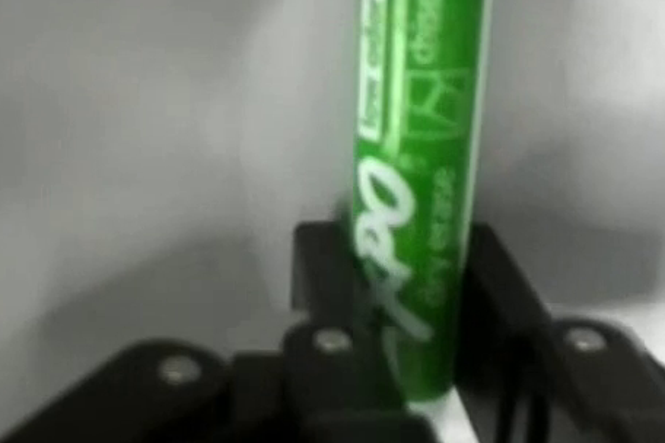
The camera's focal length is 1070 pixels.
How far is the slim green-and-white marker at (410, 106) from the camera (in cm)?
14.3
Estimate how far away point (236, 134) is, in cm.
16.9
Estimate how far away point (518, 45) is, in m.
0.163
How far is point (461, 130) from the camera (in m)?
0.144
